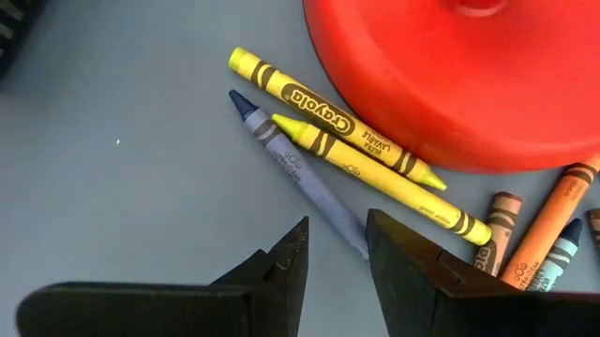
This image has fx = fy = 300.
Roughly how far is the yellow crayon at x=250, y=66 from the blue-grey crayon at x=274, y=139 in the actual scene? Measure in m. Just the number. 0.027
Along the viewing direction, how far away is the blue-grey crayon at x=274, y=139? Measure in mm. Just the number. 107
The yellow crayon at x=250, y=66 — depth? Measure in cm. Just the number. 10.5
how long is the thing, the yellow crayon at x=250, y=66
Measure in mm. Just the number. 89
